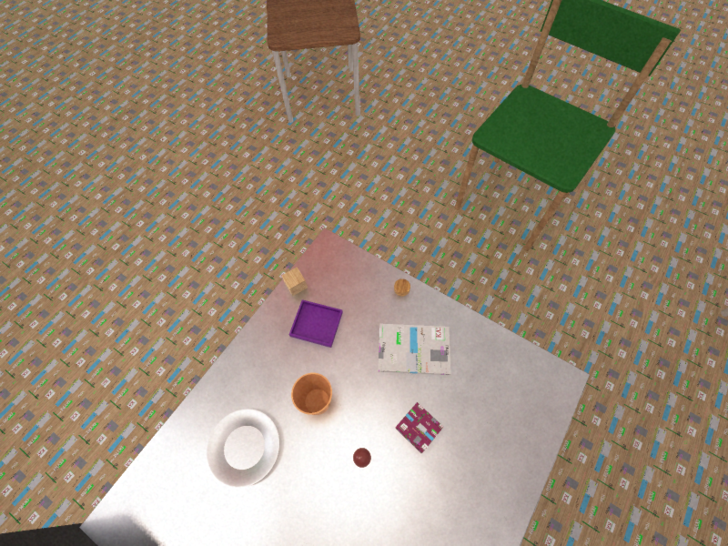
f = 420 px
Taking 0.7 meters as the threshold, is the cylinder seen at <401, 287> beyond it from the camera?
Yes

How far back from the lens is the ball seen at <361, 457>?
That's 0.869 meters.

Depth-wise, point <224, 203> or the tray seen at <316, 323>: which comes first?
The tray seen at <316, 323>, by the look of it.

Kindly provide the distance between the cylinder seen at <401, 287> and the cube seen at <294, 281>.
Estimated: 0.274 meters.

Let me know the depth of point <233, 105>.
2.414 meters.

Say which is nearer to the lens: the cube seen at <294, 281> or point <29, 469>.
I'd say the cube seen at <294, 281>.

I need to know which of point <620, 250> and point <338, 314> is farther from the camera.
Looks like point <620, 250>.

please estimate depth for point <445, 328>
Somewhere near 1.023 meters.

